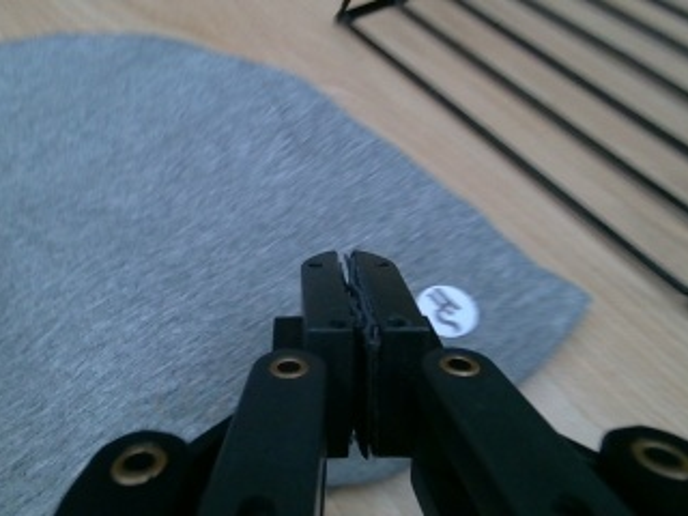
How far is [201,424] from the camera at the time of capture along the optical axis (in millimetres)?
117

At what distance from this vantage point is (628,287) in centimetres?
16.0

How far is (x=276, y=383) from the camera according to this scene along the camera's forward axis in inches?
2.57

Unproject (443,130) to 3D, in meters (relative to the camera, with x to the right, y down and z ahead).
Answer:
(0.040, -0.052, 0.193)

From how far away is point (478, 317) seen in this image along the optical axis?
0.147m

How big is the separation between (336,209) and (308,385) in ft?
0.344

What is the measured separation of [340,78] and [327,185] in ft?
0.206

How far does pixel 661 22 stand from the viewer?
25.3 cm

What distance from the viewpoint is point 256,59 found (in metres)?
0.206

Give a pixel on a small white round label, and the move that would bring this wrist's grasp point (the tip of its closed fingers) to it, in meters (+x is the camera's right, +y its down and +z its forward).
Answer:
[446,310], offset (0.032, 0.010, 0.034)

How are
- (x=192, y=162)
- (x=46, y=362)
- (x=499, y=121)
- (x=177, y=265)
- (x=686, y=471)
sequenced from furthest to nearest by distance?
(x=499, y=121) → (x=192, y=162) → (x=177, y=265) → (x=46, y=362) → (x=686, y=471)

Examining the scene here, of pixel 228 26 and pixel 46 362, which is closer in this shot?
pixel 46 362

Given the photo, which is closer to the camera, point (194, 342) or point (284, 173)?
point (194, 342)

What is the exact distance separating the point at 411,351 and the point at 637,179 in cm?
15.7

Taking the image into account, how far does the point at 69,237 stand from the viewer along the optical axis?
0.146 m

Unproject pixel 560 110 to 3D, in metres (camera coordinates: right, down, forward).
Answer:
(0.092, -0.063, 0.207)

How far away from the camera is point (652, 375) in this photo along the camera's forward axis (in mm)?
144
